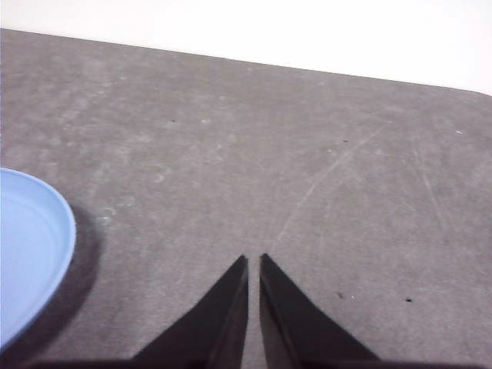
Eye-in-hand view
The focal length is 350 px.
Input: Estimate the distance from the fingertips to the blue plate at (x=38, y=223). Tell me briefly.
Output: Looks like 21.1 cm.
